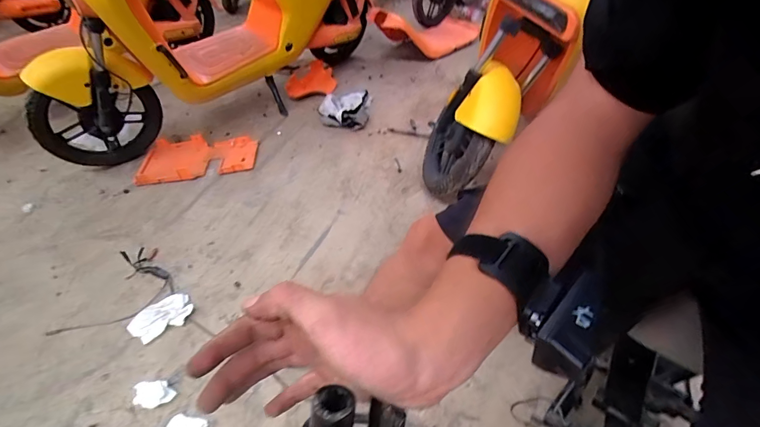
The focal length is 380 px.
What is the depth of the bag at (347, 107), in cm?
168.8
